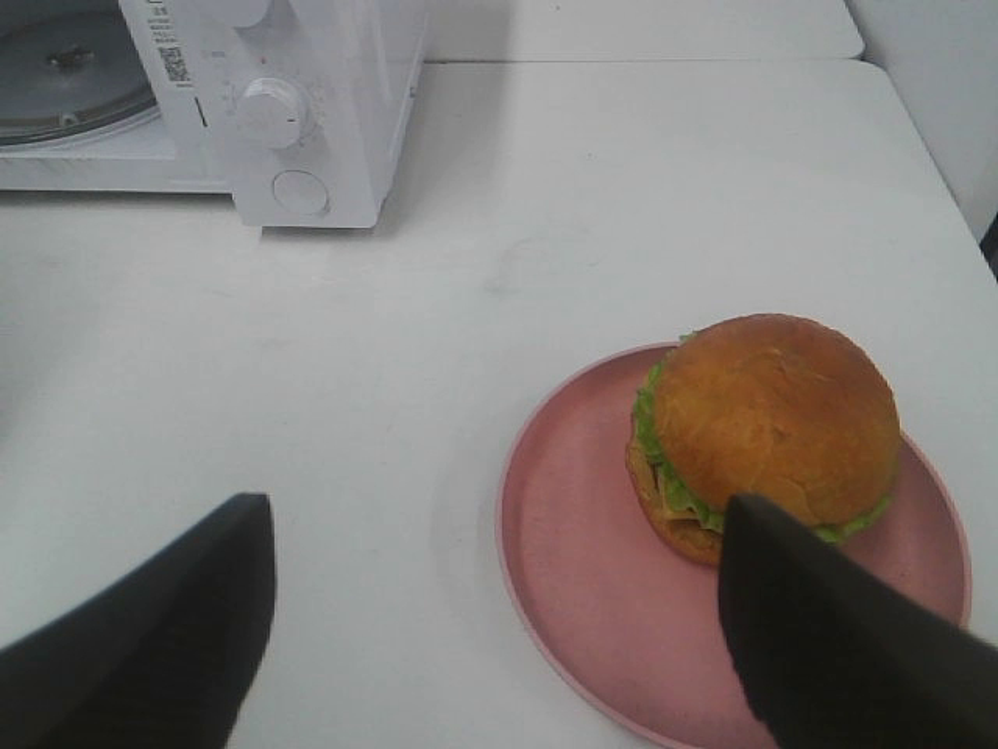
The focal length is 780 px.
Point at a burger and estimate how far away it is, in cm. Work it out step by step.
Location: (772, 429)
Edges: (629, 459), (895, 411)
Apparent span = √((895 − 629)² + (459 − 411)²) = 270 px
True span ≈ 11.5 cm
Depth = focal length × true span / apparent span = 780 × 11.5 / 270 = 33.2 cm
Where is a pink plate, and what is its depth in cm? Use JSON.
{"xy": [577, 546], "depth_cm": 37.2}
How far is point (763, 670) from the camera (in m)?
0.11
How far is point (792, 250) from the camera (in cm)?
52.3
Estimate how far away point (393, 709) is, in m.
0.34
